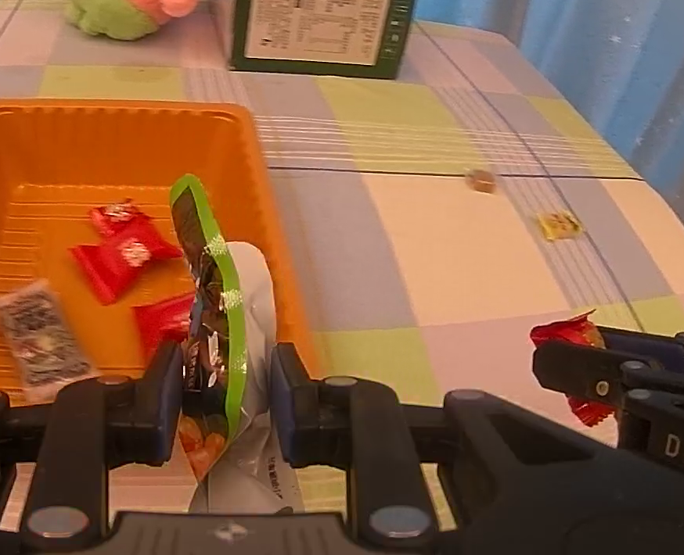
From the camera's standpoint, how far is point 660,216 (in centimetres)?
60.9

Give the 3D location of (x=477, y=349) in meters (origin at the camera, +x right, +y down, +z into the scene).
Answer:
(0.099, 0.053, 0.415)

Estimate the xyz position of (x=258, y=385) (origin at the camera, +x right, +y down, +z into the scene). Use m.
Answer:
(-0.019, 0.026, 0.138)

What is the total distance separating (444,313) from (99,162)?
0.946ft

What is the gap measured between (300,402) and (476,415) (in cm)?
3.2

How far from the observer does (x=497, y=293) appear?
460mm

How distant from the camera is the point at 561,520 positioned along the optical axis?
65mm

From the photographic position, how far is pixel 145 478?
286 millimetres

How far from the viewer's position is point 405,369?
0.388 metres

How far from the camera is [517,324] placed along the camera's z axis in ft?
1.450

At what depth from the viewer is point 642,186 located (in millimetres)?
647

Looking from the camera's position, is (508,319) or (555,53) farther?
(555,53)

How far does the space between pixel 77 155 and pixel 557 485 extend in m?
0.428

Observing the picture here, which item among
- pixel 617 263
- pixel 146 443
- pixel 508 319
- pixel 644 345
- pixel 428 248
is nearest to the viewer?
pixel 146 443

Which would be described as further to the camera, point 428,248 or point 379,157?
point 379,157

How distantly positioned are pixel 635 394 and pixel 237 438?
0.376 feet

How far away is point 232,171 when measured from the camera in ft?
1.379

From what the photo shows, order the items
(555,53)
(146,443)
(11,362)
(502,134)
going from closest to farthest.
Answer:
(146,443) < (11,362) < (502,134) < (555,53)

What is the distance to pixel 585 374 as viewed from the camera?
20.1 centimetres

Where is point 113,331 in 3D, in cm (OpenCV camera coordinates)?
(-14.1, 3.6, 34.3)

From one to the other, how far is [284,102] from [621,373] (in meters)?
0.479

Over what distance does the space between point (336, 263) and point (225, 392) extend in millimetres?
309

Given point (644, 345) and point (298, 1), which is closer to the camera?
point (644, 345)
